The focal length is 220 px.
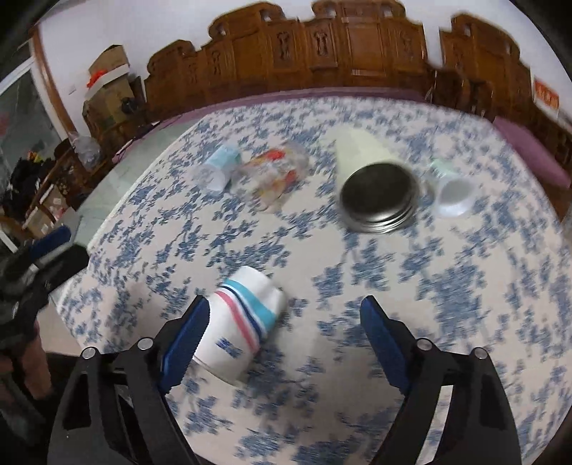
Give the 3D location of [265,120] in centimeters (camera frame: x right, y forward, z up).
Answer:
(-5.0, 51.4, 31.5)

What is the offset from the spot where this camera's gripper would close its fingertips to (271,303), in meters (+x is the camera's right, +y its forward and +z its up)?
(-0.012, 0.043, -0.013)

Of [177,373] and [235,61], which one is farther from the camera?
[235,61]

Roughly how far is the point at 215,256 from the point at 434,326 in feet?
0.830

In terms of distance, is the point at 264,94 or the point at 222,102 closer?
the point at 264,94

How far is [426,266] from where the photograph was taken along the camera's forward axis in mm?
196

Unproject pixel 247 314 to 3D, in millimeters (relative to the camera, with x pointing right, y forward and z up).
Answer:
(-27, 157, -55)

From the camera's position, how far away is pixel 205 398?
0.158m

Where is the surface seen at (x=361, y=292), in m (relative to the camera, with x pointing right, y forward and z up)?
(0.074, 0.198, -0.049)

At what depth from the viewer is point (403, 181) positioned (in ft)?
0.694

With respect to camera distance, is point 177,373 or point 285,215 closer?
point 177,373

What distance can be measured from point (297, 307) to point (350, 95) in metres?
1.060

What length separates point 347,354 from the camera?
165 millimetres

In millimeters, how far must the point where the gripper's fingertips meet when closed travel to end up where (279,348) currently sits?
79

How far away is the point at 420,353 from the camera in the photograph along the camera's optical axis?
6.3cm

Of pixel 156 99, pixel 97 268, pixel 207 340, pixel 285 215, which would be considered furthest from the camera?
pixel 156 99

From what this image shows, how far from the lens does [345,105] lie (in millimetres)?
498

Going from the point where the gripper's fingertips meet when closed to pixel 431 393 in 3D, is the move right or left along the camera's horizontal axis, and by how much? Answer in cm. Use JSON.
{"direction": "right", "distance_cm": 4.4}

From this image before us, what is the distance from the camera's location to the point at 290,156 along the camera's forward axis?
11.01 inches

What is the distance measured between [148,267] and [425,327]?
1.139 feet

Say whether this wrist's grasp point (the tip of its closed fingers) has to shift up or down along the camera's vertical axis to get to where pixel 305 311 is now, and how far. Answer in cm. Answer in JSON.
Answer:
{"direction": "down", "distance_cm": 2.9}

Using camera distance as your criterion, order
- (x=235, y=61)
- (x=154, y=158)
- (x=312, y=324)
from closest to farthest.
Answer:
(x=312, y=324) → (x=154, y=158) → (x=235, y=61)

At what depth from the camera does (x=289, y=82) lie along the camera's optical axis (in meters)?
1.056

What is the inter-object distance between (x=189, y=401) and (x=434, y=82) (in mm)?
1330

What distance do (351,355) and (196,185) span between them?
36.6 cm

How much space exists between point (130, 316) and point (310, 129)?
47.3cm

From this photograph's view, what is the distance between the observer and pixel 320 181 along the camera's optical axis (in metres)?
0.309
